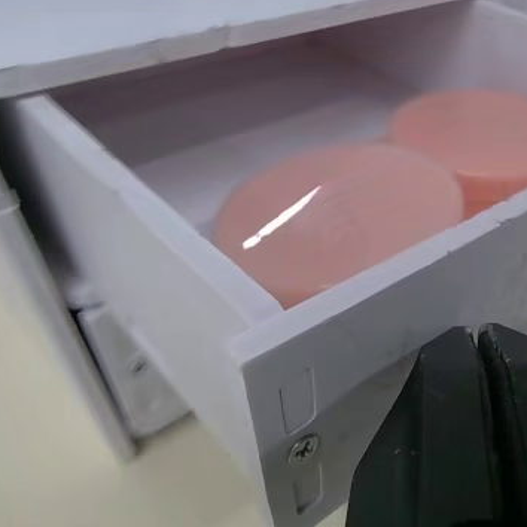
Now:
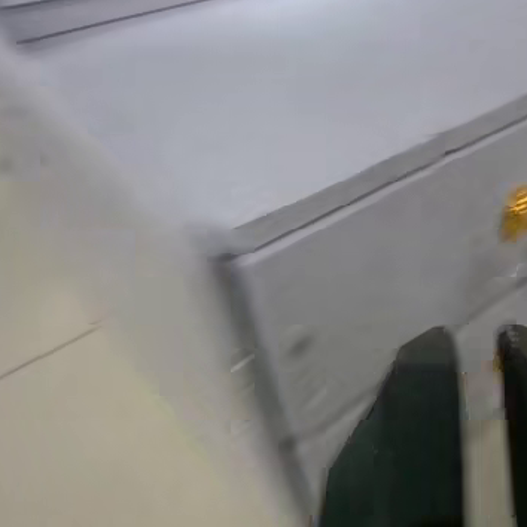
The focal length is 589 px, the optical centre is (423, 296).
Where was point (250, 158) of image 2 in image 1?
[38, 36]
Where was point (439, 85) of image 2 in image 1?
[243, 3]
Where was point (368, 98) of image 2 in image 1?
[174, 7]
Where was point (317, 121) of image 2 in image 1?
[117, 18]
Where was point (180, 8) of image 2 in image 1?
out of view
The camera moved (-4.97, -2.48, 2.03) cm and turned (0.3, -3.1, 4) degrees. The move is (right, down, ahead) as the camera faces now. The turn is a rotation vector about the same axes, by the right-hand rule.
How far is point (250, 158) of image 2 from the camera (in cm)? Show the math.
In image 1: (38, 36)
Lens distortion: too large to triangulate
Depth ≈ 11.6 cm
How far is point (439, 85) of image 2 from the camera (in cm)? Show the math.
In image 1: (243, 3)
Lens distortion: small
With the camera's turn undone = (243, 3) rotated by (-0.3, 3.1, -4) degrees = (258, 23)
Shift in x = 258 − 439 = -181 px
Pixels from centre = 258 − 423 = -165 px
Depth = (focal length × move right − pixels from centre × move ahead) / shift = (589 × (-4.97) − (-165) × 2.03) / (-181) = (-2927.33 − (-334.95)) / (-181) = -2592.38 / (-181) = 14.3 cm
